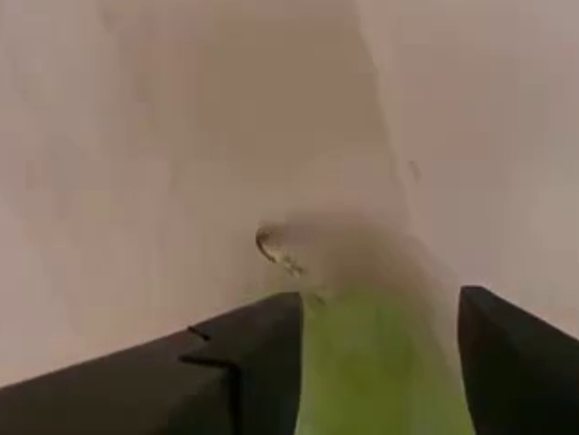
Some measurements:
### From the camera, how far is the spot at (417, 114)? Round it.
About 12 cm.

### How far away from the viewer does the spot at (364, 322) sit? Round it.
About 14 cm.

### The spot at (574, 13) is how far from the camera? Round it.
About 11 cm.

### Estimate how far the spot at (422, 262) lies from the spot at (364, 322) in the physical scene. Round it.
About 2 cm.

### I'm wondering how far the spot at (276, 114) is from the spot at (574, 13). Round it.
About 6 cm.

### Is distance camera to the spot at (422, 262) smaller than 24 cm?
Yep.

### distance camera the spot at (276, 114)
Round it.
About 12 cm.

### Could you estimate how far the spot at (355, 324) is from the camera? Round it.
About 14 cm.

